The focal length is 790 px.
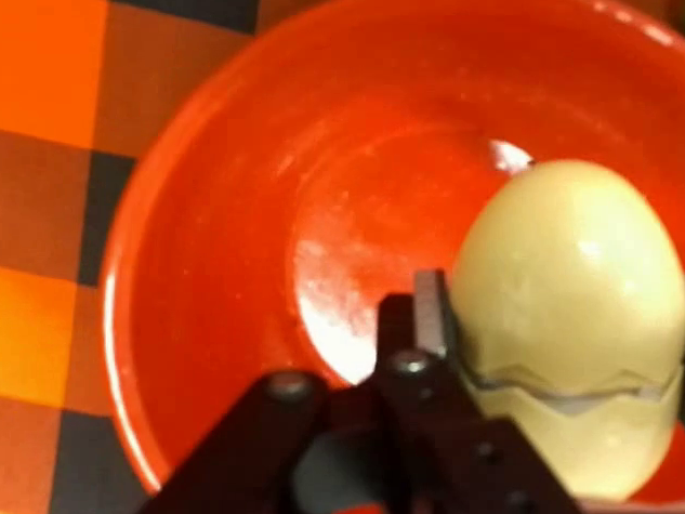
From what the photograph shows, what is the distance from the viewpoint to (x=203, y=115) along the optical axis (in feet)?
0.568

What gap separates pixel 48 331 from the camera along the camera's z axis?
0.249 m

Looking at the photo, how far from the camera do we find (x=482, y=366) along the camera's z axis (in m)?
0.140

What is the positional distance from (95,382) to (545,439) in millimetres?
161

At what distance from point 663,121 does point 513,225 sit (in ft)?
0.205

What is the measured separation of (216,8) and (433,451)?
0.158 metres

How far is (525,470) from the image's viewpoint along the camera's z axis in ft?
0.307

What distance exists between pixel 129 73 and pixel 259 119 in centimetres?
5.8

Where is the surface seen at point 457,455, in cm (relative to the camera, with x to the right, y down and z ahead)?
(1.4, 2.4, 9.8)

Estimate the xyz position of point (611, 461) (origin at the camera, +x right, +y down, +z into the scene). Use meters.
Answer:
(0.047, 0.036, 0.137)

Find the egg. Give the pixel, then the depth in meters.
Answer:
(571,292), 0.133 meters

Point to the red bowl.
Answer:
(228, 220)

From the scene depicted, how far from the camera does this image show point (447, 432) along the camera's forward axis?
4.03 inches

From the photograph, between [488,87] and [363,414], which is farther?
[488,87]

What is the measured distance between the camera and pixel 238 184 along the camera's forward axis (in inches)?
8.07

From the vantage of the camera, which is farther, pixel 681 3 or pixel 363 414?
pixel 681 3

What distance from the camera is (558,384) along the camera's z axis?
5.28 inches

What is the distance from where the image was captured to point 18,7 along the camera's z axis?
0.729ft

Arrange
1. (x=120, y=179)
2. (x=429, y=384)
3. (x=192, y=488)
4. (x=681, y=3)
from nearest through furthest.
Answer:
(x=192, y=488) < (x=429, y=384) < (x=681, y=3) < (x=120, y=179)
